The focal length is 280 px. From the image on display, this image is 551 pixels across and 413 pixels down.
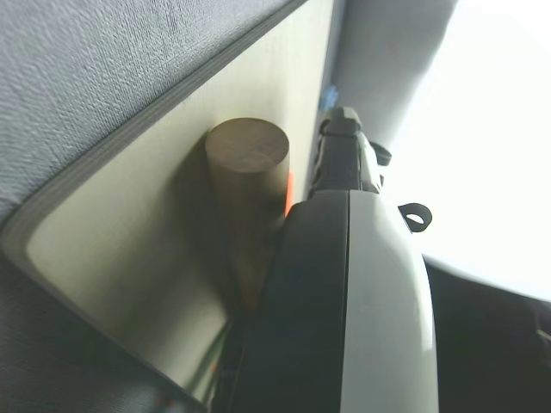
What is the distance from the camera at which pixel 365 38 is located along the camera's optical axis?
288 mm

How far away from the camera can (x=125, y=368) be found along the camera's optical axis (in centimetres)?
10.8

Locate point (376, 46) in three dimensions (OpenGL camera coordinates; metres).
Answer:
(0.084, 0.179, -0.291)

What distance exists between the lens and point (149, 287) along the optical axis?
0.321ft

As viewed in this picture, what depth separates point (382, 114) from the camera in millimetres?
344

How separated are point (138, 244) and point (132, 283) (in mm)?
13

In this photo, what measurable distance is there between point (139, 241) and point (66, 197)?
2.8 cm

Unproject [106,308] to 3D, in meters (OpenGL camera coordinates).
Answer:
(-0.054, -0.025, -0.081)

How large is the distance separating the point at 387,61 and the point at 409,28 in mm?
34

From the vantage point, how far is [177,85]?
0.305ft

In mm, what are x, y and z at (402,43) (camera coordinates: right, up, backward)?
(108, 178, -284)

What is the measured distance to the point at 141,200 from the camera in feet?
0.27

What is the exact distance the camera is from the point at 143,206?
84 millimetres

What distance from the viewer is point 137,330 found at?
9.8cm

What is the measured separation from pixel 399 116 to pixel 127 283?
1.124 feet

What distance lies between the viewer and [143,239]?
0.290 feet
